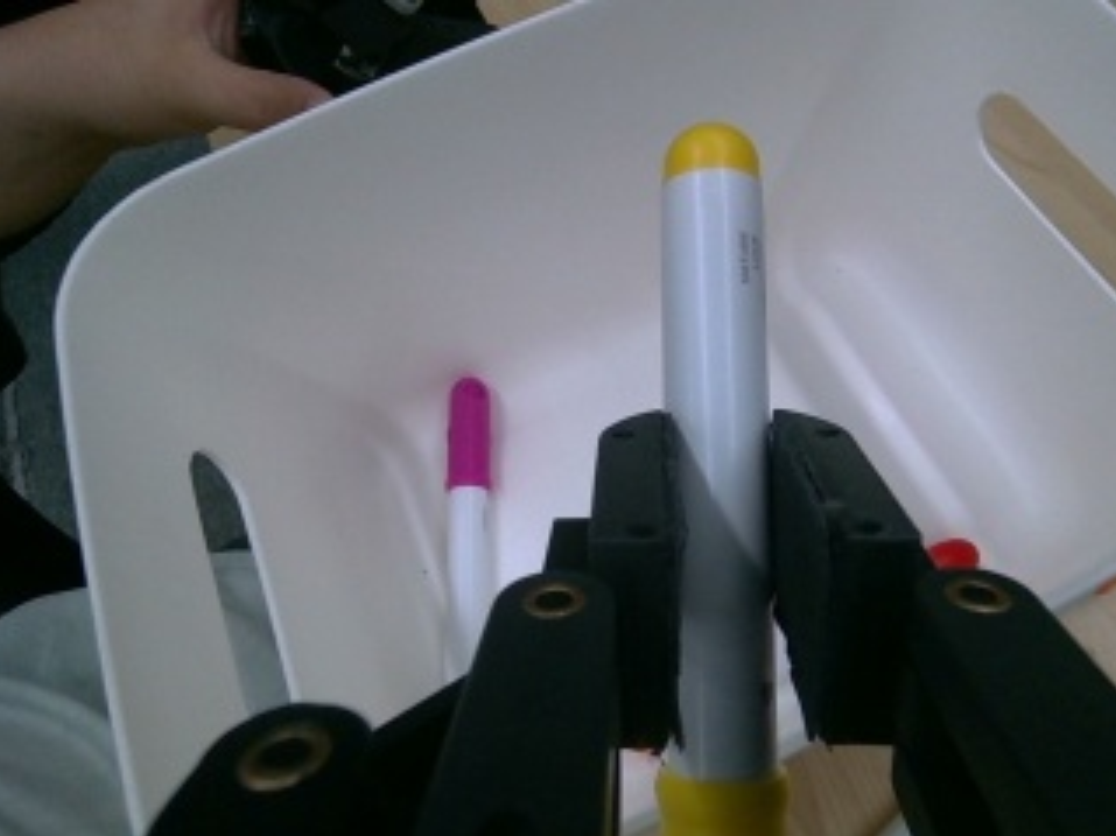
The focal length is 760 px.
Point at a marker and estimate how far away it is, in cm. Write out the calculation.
Pixel: (711, 187)
Opposite edges: (720, 124), (720, 788)
Apparent size = 788 - 124 = 664 px
Physical size ≈ 9.3 cm
Depth = focal length × physical size / apparent size = 760 × 9.3 / 664 = 10.6 cm
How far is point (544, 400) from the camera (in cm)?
30.4
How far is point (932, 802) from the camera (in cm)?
6.8
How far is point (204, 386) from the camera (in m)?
0.211
